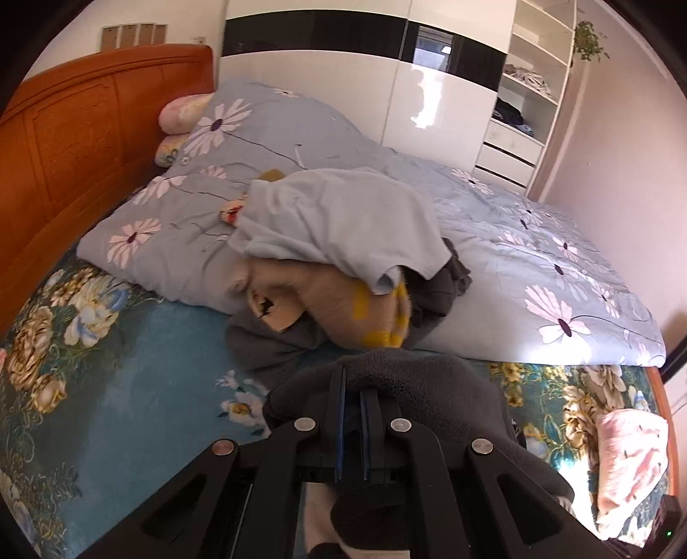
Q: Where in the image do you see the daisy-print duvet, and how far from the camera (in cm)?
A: <536, 258>, 56.5 cm
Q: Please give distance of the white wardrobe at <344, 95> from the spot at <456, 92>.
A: ~60.6 cm
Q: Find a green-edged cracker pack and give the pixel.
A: I'd need a view that shows the green-edged cracker pack, and this one doesn't.
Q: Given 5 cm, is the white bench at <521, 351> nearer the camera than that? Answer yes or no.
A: I can't tell, because I don't see any white bench.
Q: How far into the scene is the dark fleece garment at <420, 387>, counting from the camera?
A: ~10.3 cm
